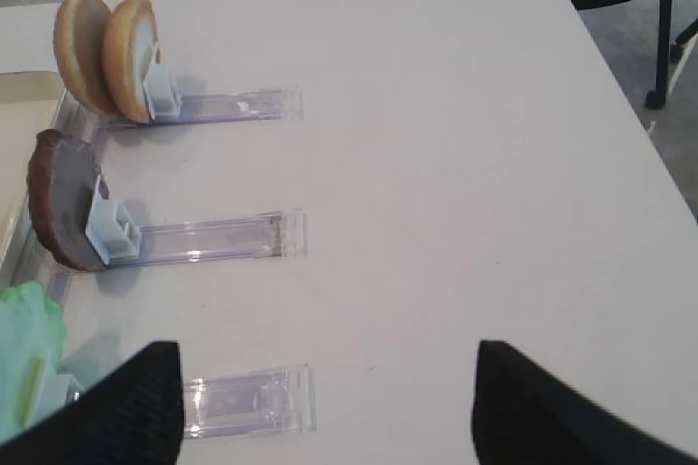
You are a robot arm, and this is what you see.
- How far apart sideways are the gripper tips and the lettuce at (6,362), and in what direction?
- Left by 154 millimetres
- What's the forward offset of the lettuce at (6,362) from the fingertips along the tool axis?
- Around 135 millimetres
